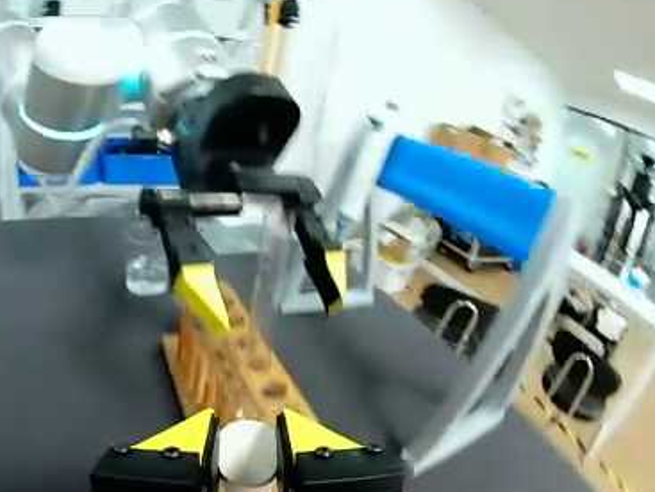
Between the rack @ (x=234, y=378) and the blue-topped pipette stand @ (x=466, y=191), how far is it? No need to be exact. Write numbers in words.
Answer: Twenty-seven centimetres.
What's the z-distance of the rack @ (x=234, y=378) from the camera? No need to be exact. Write numbers in words.
Answer: Twenty-seven centimetres.
Given 100 centimetres, is the point at (x=505, y=298) nearer the camera than that?
Answer: No.
camera to the point at (x=281, y=350) distance pls
No need to be exact. Write numbers in words.
Answer: Forty-four centimetres.
I'm wondering how far the point at (x=505, y=298) is from the point at (x=457, y=24). No need to be exact. Write numbers in words.
Answer: Two hundred fifty-nine centimetres.
How far does the blue-topped pipette stand @ (x=466, y=191) lie from the point of view of this shot? No need to be exact. Write numbers in words.
Answer: Thirty-five centimetres.
Which is more close to camera, the point at (x=457, y=24) or the point at (x=31, y=177)?
Answer: The point at (x=31, y=177).
I need the actual distance from the point at (x=91, y=453) to the point at (x=31, y=177), not the on-screen one. No need to be exact. Write numbers in words.
Answer: One hundred seventy-three centimetres.
